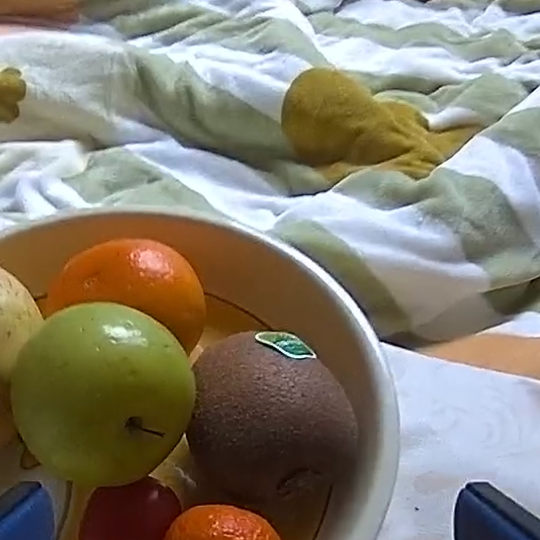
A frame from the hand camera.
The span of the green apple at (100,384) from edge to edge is 2 in.
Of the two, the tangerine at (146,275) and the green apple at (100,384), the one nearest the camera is the green apple.
